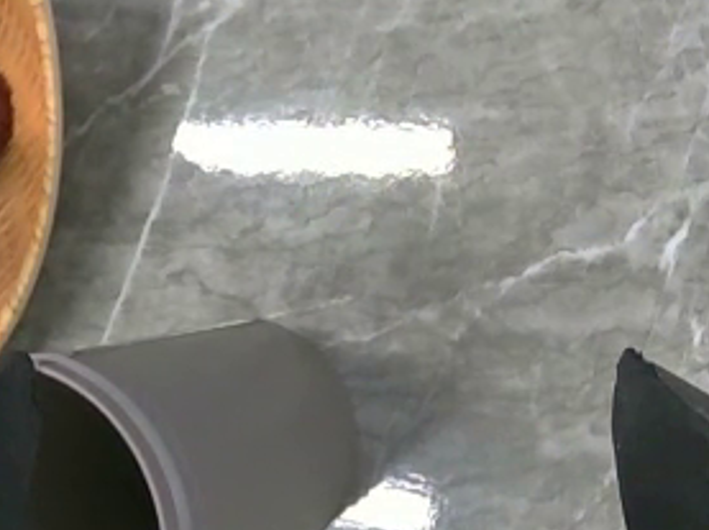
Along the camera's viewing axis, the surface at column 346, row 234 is 42.9 cm out.
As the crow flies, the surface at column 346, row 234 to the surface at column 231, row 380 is 10.1 cm.
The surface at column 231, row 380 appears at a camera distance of 35.2 cm.
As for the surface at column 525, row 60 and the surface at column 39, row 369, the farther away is the surface at column 525, row 60.
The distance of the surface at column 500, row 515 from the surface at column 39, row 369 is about 20.4 cm.
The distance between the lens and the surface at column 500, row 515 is 41.1 cm.
